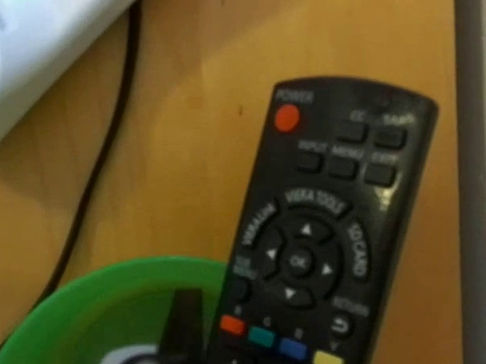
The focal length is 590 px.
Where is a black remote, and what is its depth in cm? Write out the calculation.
Position in the image: (350, 126)
Endpoints: (237, 232), (392, 274)
Size in the image = sqrt((392 - 237)^2 + (274 - 232)^2) = 161 px
Real size: about 4.6 cm
Depth = focal length * real size / size in the image = 590 * 4.6 / 161 = 16.9 cm
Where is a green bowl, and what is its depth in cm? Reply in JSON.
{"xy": [101, 317], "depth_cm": 22.5}
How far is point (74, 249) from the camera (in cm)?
22.6
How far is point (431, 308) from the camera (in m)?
0.251
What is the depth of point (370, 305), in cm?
16.3
